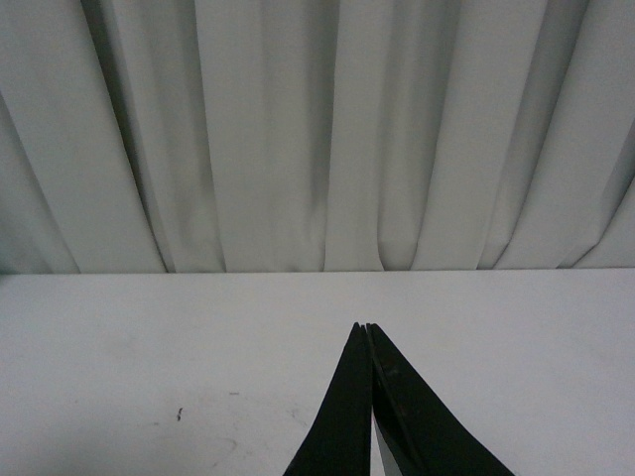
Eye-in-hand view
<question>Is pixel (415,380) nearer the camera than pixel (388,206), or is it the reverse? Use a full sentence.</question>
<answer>When pixel (415,380) and pixel (388,206) are compared by distance to the camera, the closer is pixel (415,380).</answer>
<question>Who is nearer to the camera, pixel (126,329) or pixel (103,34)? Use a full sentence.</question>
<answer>Pixel (126,329) and pixel (103,34) differ in depth, and the closer of them is pixel (103,34).</answer>
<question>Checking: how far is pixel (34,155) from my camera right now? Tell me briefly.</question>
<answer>The distance from the camera to pixel (34,155) is 47 centimeters.</answer>
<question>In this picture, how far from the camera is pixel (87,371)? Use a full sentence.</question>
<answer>Relative to the camera, pixel (87,371) sits at a depth of 44 centimeters.</answer>
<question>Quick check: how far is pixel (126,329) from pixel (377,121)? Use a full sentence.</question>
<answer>Taking depth into account, pixel (126,329) and pixel (377,121) are 40 centimeters apart.</answer>
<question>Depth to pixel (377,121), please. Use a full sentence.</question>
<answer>Seen from the camera, pixel (377,121) lies at a depth of 44 centimeters.</answer>
